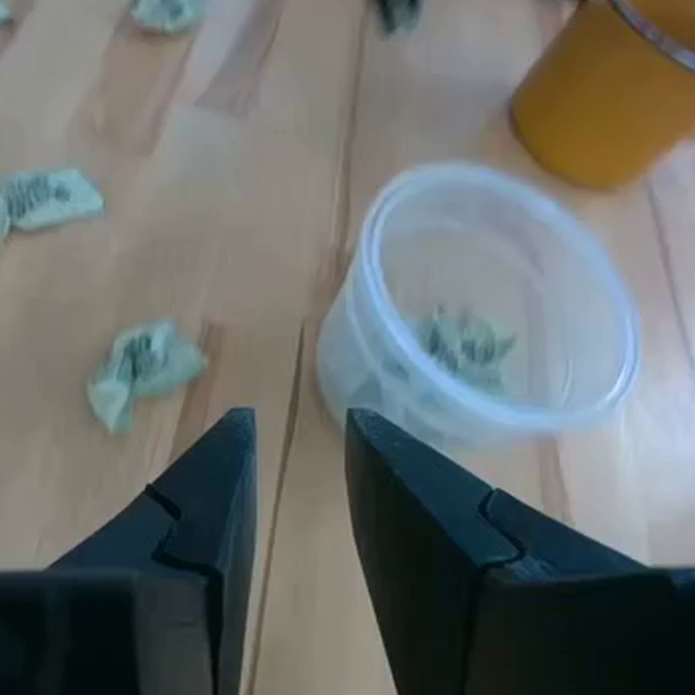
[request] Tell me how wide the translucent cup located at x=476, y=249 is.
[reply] 10.5 centimeters
